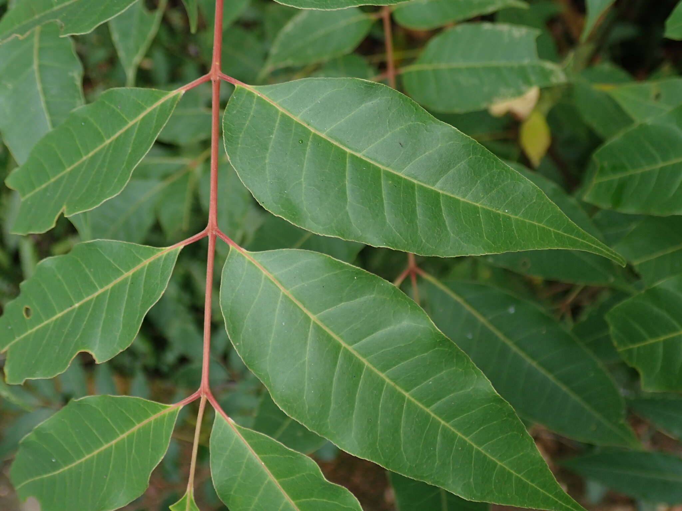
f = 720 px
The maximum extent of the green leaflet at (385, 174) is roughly 10.0 cm.
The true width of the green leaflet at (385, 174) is 3.6 cm.
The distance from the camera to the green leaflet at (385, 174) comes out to 17.3 cm.
